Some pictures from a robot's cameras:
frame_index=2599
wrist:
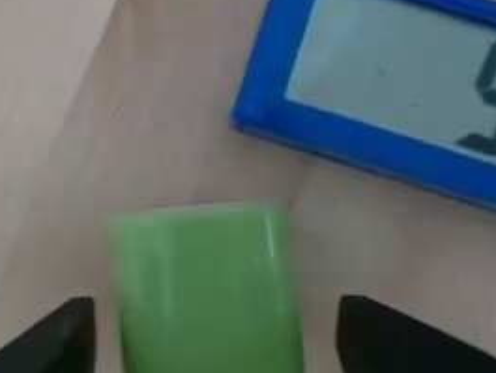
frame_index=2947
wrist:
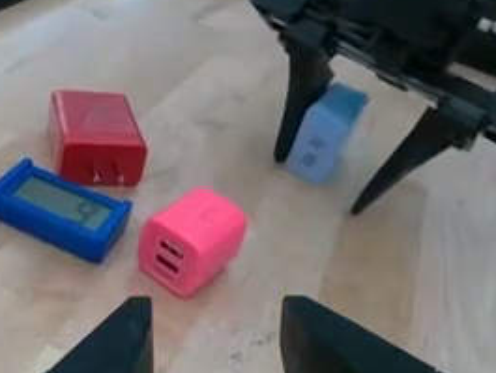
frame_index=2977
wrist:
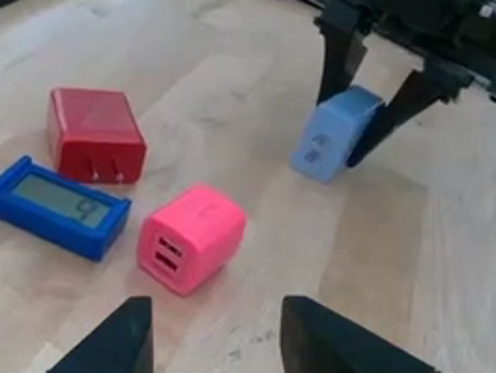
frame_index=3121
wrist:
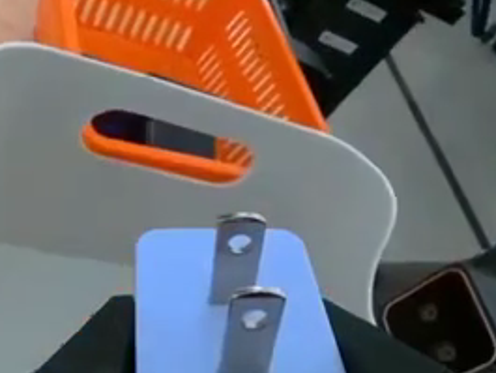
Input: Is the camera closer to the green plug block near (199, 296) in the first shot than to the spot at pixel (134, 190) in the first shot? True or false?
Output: true
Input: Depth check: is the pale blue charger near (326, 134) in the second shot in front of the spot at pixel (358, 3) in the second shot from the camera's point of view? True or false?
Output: false
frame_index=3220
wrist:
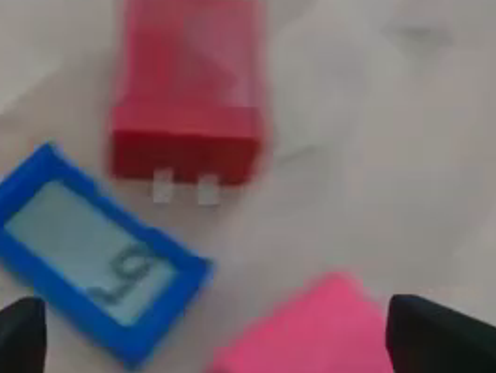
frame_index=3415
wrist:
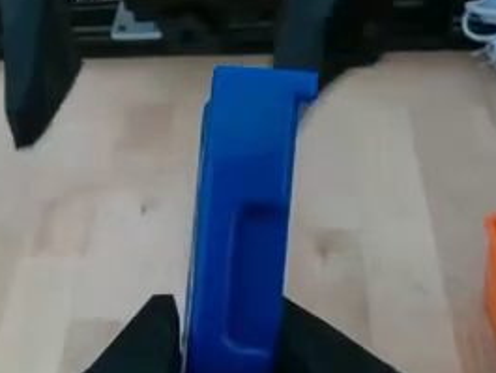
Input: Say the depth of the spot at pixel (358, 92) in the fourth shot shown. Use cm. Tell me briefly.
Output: 256.0 centimetres, roughly.
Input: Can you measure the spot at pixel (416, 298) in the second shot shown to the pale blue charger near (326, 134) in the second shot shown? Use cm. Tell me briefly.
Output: Somewhere around 10.9 centimetres.
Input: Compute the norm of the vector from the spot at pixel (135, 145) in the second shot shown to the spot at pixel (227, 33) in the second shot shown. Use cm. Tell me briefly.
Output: The distance is about 26.4 centimetres.
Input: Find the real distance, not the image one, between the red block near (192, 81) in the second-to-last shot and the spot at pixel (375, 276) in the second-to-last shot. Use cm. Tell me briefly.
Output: 8.0 centimetres
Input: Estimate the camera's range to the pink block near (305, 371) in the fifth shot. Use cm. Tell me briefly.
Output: Approximately 13.8 centimetres.
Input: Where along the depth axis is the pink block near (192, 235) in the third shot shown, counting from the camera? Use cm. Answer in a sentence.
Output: The pink block near (192, 235) in the third shot shown sits about 26.7 centimetres away.
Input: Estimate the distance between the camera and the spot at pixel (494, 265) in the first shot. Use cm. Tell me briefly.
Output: I'd say 12.1 centimetres.
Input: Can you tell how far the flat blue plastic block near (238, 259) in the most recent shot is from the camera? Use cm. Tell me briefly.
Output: 8.8 centimetres, roughly.
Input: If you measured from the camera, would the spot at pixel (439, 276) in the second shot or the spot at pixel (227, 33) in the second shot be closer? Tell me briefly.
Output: Closer: the spot at pixel (439, 276) in the second shot
